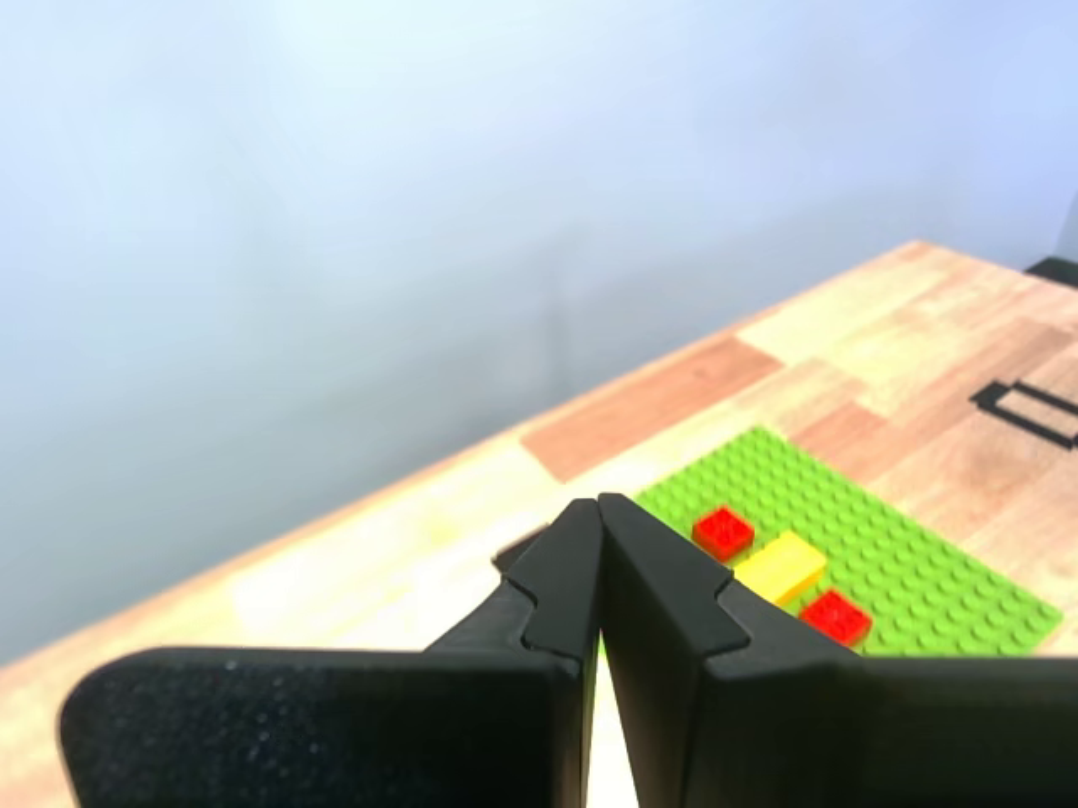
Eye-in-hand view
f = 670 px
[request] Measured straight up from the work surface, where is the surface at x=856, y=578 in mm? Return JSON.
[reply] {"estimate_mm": 0}
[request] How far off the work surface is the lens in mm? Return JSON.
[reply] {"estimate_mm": 394}
